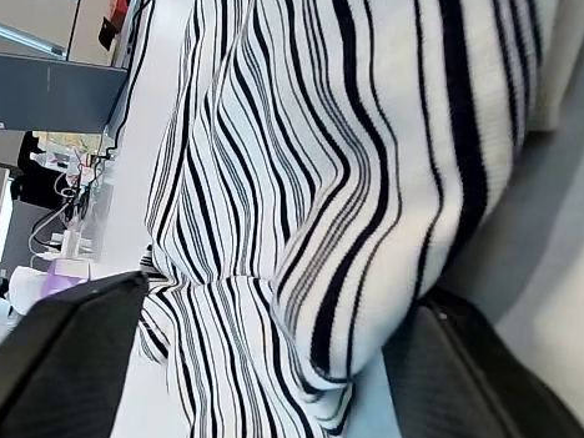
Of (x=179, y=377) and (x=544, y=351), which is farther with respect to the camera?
(x=179, y=377)

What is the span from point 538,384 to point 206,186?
0.494 feet

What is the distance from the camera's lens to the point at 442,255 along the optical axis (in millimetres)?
68

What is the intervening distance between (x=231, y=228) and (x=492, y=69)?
10.9 centimetres

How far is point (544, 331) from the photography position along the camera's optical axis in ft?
0.239

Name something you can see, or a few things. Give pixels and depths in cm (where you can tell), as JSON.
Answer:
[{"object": "laptop", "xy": [44, 91]}, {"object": "striped cloth", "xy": [343, 135], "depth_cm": 10.0}]

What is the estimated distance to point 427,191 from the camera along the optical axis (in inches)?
2.85

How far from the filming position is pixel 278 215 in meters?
0.128

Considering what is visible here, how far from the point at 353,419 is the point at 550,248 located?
2.29 inches

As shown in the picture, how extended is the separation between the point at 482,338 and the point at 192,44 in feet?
0.776

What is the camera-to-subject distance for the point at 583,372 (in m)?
0.067

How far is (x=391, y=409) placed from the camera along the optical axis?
8.4 centimetres

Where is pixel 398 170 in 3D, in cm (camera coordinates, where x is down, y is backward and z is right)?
(-1.0, -7.9, 2.1)

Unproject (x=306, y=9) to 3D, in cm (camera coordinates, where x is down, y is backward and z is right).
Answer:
(-5.5, -10.9, 0.3)

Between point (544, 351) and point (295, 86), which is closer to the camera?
point (544, 351)

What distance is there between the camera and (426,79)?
7.8 centimetres

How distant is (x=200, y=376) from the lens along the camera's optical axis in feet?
0.494

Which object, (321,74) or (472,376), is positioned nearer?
(472,376)
